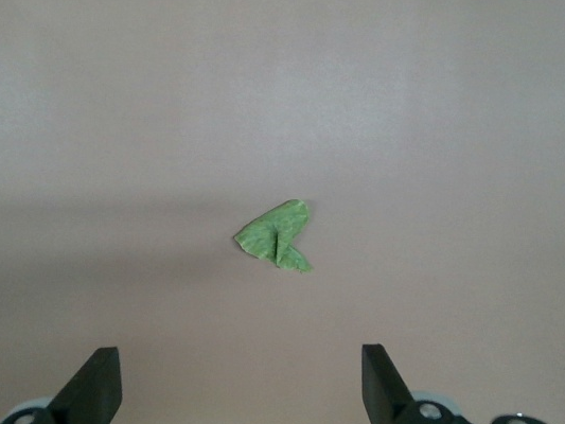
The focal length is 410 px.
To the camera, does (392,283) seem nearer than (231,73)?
No

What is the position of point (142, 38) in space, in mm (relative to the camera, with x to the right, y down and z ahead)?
(-200, -249, 573)

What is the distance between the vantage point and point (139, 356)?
648mm

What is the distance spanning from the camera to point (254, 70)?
59.0 cm

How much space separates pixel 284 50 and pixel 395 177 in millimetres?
252

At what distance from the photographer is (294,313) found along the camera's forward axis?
0.653 metres

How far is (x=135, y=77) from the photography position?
58.1cm

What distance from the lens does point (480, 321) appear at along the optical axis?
674 mm

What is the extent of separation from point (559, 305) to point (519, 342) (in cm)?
8.7

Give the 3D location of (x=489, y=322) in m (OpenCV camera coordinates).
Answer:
(0.335, 0.179, 0.675)

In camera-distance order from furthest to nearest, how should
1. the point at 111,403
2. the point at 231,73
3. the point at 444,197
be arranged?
the point at 444,197, the point at 231,73, the point at 111,403

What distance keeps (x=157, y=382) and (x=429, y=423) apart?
643 millimetres

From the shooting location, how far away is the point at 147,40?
57.4cm

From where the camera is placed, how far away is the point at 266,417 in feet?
2.224

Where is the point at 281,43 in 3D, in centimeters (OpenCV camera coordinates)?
(-0.2, -24.3, 58.7)

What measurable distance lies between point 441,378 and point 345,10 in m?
0.600

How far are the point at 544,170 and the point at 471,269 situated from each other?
190 millimetres

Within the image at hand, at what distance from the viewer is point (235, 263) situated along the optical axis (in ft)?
2.081

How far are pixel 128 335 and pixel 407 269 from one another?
45.1 centimetres

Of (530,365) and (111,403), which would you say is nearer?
(111,403)

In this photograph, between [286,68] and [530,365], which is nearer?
[286,68]

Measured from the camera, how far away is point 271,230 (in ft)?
2.021

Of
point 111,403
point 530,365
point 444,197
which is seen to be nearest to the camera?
point 111,403
